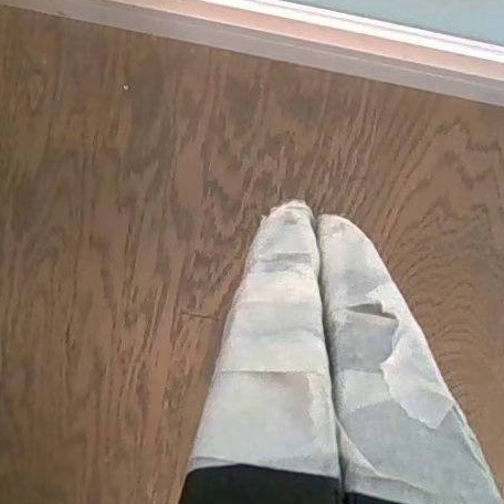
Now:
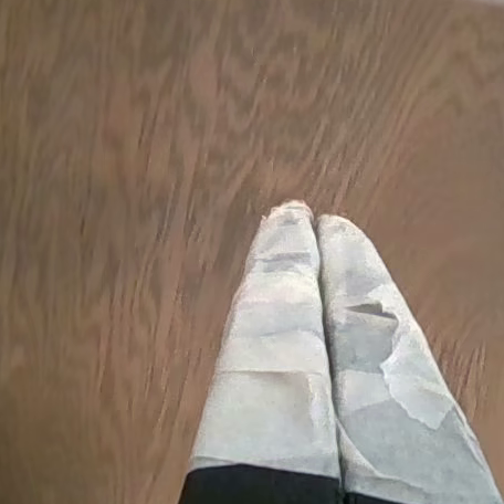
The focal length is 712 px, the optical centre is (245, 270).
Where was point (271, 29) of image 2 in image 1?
[257, 131]
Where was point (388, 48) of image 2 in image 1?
[375, 150]
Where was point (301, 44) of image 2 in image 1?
[287, 147]
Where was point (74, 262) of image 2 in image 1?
[59, 367]
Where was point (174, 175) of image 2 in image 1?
[159, 279]
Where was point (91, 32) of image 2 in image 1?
[76, 135]
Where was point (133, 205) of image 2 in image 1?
[118, 309]
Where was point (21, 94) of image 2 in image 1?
[6, 198]
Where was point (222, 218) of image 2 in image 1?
[208, 322]
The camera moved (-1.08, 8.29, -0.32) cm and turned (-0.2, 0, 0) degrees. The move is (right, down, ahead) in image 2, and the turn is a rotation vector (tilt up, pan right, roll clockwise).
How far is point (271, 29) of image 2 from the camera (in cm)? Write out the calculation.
In image 1: (257, 131)
Lens distortion: small
With the camera's turn undone = (257, 131) rotated by (0.2, 0, 0) degrees = (257, 128)
Shift in y = 128 - 29 = 99 px
Pixels from centre = 128 - 270 = -142 px
Depth = (focal length * move down - pixels from centre * move ahead) / shift = (712 * 8.29 - (-142) * (-0.32)) / 99 = (5902.48 - 45.44) / 99 = 5857.04 / 99 = 59.2 cm
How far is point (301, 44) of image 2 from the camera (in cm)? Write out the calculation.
In image 1: (287, 147)
Lens distortion: small
With the camera's turn undone = (287, 147) rotated by (0.2, 0, 0) degrees = (287, 144)
Shift in y = 144 - 44 = 100 px
Pixels from centre = 144 - 270 = -126 px
Depth = (focal length * move down - pixels from centre * move ahead) / shift = (712 * 8.29 - (-126) * (-0.32)) / 100 = (5902.48 - 40.32) / 100 = 5862.16 / 100 = 58.6 cm
